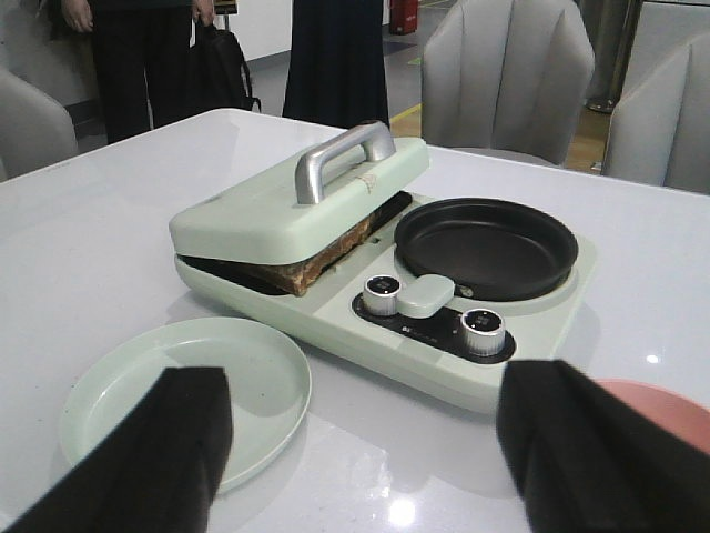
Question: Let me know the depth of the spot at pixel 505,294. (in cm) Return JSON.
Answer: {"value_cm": 44.1}

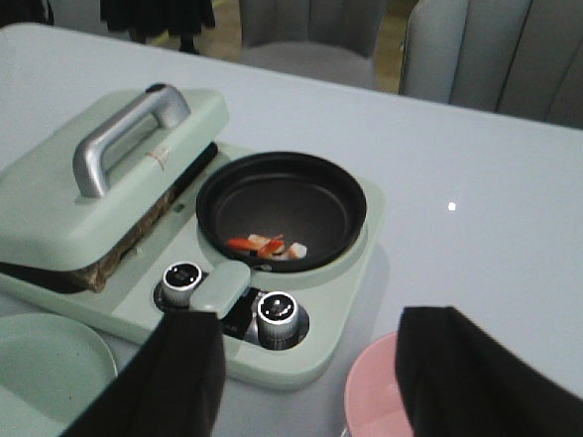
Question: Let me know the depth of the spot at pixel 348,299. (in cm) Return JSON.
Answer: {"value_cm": 41.0}

